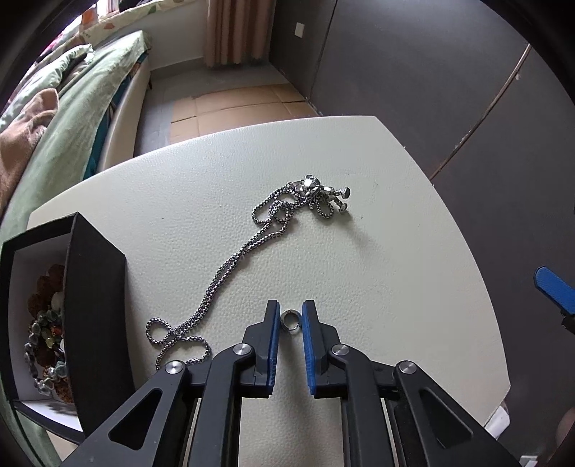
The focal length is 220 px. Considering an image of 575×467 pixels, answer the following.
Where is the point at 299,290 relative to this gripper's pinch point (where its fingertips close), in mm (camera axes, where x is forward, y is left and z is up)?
(2, -6, 10)

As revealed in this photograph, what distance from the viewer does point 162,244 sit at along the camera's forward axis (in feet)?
0.43

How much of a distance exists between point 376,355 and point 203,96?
1263 mm

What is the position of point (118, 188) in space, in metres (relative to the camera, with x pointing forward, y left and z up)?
(0.140, 0.144, 0.052)

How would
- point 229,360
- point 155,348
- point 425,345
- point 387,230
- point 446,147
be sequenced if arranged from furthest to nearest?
point 446,147 → point 387,230 → point 425,345 → point 155,348 → point 229,360

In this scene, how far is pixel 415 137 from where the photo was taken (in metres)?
0.49

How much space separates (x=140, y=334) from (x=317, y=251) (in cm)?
12.6

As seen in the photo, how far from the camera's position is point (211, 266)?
13.0 cm

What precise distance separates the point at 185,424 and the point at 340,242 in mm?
136

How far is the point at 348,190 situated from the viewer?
0.14 metres

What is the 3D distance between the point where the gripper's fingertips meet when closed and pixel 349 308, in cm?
3.8

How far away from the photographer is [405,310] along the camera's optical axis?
0.441 ft

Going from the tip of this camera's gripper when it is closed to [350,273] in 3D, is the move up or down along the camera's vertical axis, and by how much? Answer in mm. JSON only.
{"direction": "up", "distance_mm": 20}

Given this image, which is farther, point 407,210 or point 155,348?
point 407,210

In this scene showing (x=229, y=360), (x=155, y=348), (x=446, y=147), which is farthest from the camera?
(x=446, y=147)

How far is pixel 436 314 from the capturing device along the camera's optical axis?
135mm

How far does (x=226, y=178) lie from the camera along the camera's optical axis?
15.6cm

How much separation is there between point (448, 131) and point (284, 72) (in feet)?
3.62

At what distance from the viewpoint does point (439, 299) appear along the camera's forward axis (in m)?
0.14

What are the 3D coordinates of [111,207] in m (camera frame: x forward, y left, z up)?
(0.133, 0.143, 0.034)

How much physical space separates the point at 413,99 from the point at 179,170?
24.59 inches

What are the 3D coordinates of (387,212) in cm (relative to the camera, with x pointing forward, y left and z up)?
(16.3, -7.9, 3.0)

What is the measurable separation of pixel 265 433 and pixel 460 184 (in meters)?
0.61

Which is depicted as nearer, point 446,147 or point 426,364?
point 426,364

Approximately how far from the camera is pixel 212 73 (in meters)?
1.00

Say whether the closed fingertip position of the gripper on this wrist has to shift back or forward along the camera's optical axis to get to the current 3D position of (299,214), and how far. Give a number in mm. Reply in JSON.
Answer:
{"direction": "forward", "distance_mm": 22}
